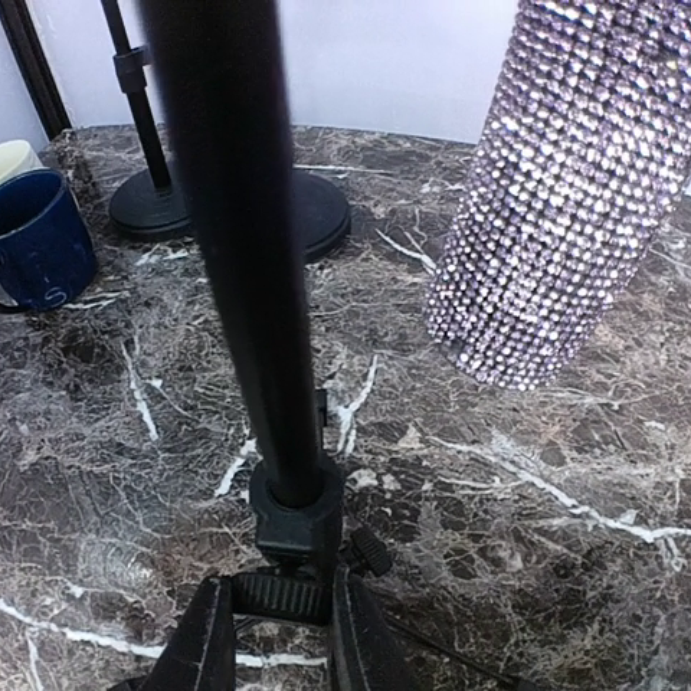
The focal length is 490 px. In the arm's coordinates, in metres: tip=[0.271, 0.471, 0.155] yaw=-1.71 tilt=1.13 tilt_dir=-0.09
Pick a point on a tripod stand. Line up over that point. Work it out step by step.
Tripod stand: at (252, 150)
Going straight down, the gripper lands at: (311, 647)
Offset right in the image ≈ 0.007 m, after correcting for the viewing angle (in raw pixels, the point is left of the landing spot)
Offset up in the image ≈ 0.016 m
Image right, in the arm's axes = (cos(yaw), sin(yaw)) = (cos(-1.71), sin(-1.71)) = (-0.139, -0.990)
Image up, in the arm's axes = (-sin(yaw), cos(yaw)) = (0.990, -0.139)
Move = offset right × image right + offset up × image up = 0.007 × (-0.139, -0.990) + 0.016 × (0.990, -0.139) = (0.015, -0.009) m
New position = tip + move = (0.271, 0.471) + (0.015, -0.009) = (0.286, 0.462) m
Distance to move = √(0.015² + (-0.009)²) = 0.017 m
Already lined up (within 0.02 m)? 0.017 < 0.02, so yes
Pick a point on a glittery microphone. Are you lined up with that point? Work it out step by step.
Glittery microphone: at (616, 89)
Going straight down, the gripper lands at: (311, 647)
Offset right in the image ≈ 0.054 m
Offset up in the image ≈ 0.040 m
Image right, in the arm's axes = (cos(yaw), sin(yaw)) = (cos(-1.71), sin(-1.71)) = (-0.139, -0.990)
Image up, in the arm's axes = (-sin(yaw), cos(yaw)) = (0.990, -0.139)
Move = offset right × image right + offset up × image up = 0.054 × (-0.139, -0.990) + 0.040 × (0.990, -0.139) = (0.032, -0.059) m
New position = tip + move = (0.271, 0.471) + (0.032, -0.059) = (0.303, 0.412) m
Distance to move = √(0.032² + (-0.059)²) = 0.067 m
Lined up (within 0.02 m)? 0.067 ≥ 0.02, so no
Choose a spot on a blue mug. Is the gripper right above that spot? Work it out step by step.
Blue mug: at (28, 233)
Going straight down, the gripper lands at: (311, 647)
Offset right in the image ≈ -0.181 m
Offset up in the image ≈ 0.233 m
Image right, in the arm's axes = (cos(yaw), sin(yaw)) = (cos(-1.71), sin(-1.71)) = (-0.139, -0.990)
Image up, in the arm's axes = (-sin(yaw), cos(yaw)) = (0.990, -0.139)
Move = offset right × image right + offset up × image up = -0.181 × (-0.139, -0.990) + 0.233 × (0.990, -0.139) = (0.256, 0.147) m
New position = tip + move = (0.271, 0.471) + (0.256, 0.147) = (0.527, 0.618) m
Distance to move = √(0.256² + 0.147²) = 0.295 m
Lined up (within 0.02 m)? 0.295 ≥ 0.02, so no
